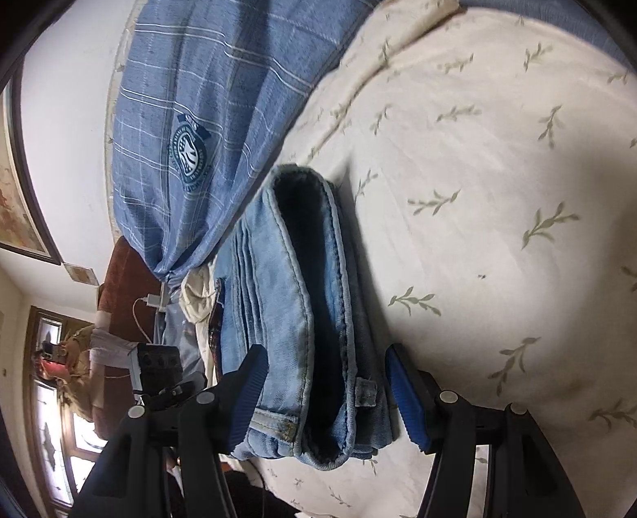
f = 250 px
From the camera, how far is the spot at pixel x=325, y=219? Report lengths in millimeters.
151 millimeters
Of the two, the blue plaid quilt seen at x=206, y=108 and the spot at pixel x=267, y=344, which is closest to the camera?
The spot at pixel x=267, y=344
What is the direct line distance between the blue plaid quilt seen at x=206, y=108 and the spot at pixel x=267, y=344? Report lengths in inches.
16.0 inches
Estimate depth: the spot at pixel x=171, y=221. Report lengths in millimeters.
607 millimeters
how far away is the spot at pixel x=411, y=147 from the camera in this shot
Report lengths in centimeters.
12.3 centimeters
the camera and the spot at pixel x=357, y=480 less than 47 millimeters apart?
No
